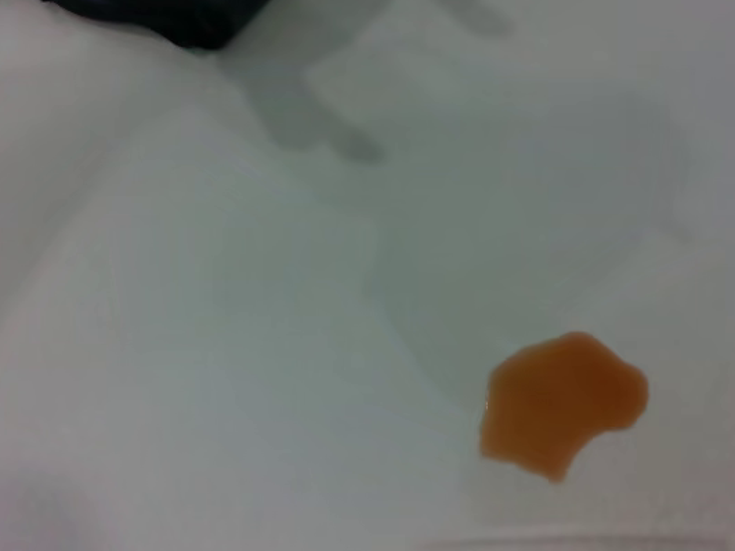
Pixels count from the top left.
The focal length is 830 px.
Question: Can you tell how far the surface at column 598, row 167 is from the camera?
Answer: 0.289 m

Question: Can you tell how far the surface at column 131, row 427 is from the camera?
Answer: 0.258 m

Question: Can you tell how far the surface at column 43, row 236 is from the camera?
Answer: 0.293 m

Question: Can you tell how far the surface at column 482, row 134 is from the camera?
Answer: 0.299 m

Question: Can you tell how far the surface at column 311, row 497 is from the camera?
Answer: 0.244 m

Question: Can you tell how far the surface at column 569, row 203 is from the camera?
Answer: 0.283 m

